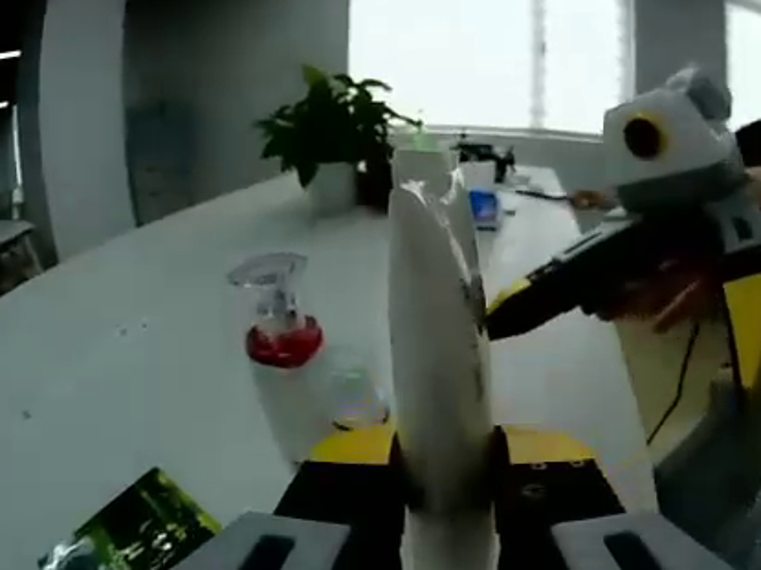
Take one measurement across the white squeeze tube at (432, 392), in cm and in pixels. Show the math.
Physical size ≈ 2.5 cm
Endpoints: (394, 395), (489, 389)
Apparent size = sqrt((489 - 394)^2 + (395 - 389)^2) = 95 px
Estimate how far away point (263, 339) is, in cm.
18.4
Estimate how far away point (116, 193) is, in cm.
203.1
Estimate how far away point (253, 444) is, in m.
0.266
